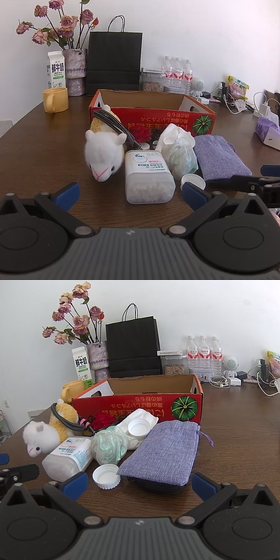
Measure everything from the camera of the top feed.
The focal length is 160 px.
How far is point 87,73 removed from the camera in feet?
2.282

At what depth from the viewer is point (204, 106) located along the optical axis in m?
0.458

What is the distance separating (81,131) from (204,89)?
83.7cm

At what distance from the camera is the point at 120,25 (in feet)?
2.245

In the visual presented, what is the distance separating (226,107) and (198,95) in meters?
0.183

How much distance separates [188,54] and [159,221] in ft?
2.990

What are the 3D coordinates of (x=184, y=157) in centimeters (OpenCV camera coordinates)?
(7.0, 2.7, 24.6)

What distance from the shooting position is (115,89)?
0.749 metres

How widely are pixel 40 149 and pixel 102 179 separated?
21.4 cm

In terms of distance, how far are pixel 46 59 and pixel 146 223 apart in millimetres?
922

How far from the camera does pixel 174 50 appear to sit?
797 millimetres

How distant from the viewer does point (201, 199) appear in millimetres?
98

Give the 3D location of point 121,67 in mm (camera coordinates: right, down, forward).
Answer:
(-84, -346, 705)

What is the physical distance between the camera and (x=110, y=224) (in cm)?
17.9

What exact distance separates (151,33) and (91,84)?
430mm

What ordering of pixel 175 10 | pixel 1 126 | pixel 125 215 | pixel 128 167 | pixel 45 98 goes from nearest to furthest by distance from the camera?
1. pixel 125 215
2. pixel 128 167
3. pixel 45 98
4. pixel 175 10
5. pixel 1 126

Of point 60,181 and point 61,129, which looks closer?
point 60,181

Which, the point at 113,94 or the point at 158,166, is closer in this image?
the point at 158,166

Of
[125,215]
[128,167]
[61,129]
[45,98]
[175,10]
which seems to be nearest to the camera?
[125,215]

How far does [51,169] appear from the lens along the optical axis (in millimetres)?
255

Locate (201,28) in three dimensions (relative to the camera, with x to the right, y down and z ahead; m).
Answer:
(0.381, -0.668, 0.745)

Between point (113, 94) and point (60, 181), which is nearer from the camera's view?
point (60, 181)

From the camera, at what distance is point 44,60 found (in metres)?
0.699
